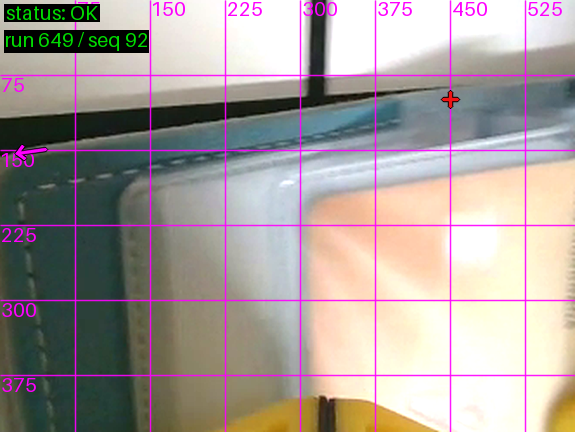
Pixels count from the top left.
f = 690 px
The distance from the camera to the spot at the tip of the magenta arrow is 7 cm.
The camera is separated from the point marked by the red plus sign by 11 cm.
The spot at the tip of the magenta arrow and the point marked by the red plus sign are 7 cm apart.
